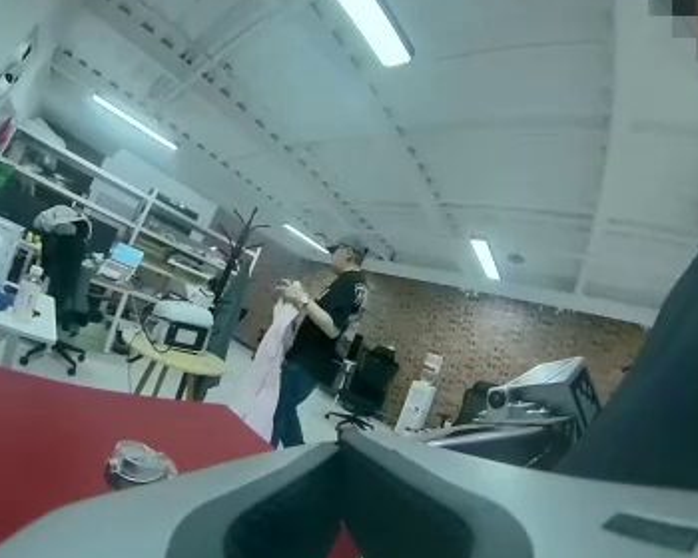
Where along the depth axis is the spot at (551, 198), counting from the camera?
I'd estimate 2.55 meters.

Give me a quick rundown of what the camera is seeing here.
It's a tilted view of an office or workshop with a brick wall, white ceiling and long ceiling lights. A person in a cap, dark t-shirt and jeans stands in the middle holding a pale pink cloth. There's a red surface with a small clear object on it near the gripper, plus shelves, desks and office chairs around the room.

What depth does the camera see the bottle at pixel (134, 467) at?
I'd estimate 0.24 meters.

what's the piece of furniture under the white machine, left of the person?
A small round wooden table.

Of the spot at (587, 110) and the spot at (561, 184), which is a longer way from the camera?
It would be the spot at (561, 184).

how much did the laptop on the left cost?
Can't tell from a photo.

